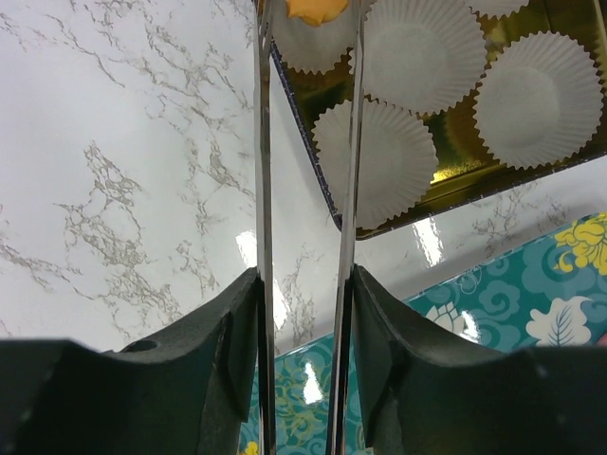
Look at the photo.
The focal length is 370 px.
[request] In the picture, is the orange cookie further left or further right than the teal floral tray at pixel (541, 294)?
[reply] left
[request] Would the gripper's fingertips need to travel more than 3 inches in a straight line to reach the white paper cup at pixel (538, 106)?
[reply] Yes
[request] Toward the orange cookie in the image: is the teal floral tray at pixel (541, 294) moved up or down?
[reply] up
